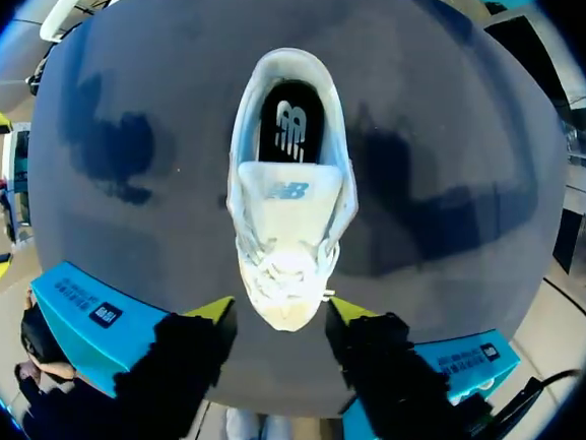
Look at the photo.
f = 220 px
Query: Along the viewing direction, how far away is the spot at pixel (144, 60), in cm? Digits only.
Result: 20
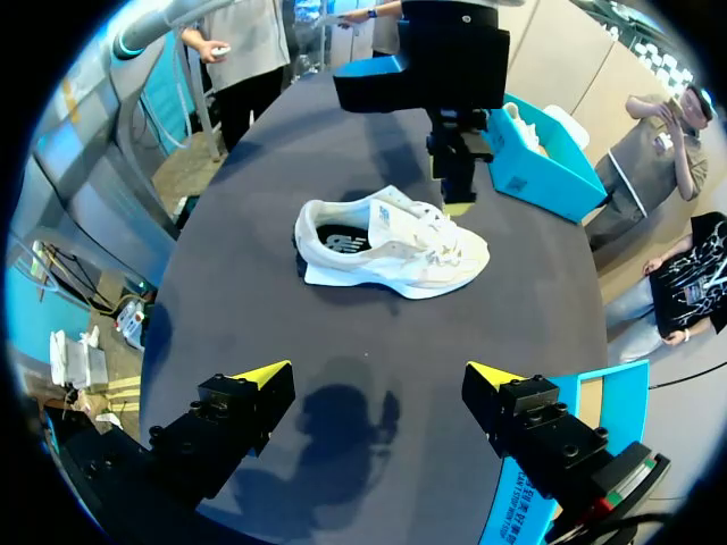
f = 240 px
Query: Along the viewing direction, how far away is the spot at pixel (446, 370), in cm? Digits only.
Result: 32
